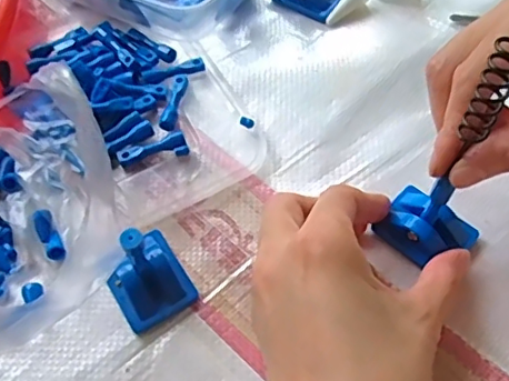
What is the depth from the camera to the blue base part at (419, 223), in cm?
30.7
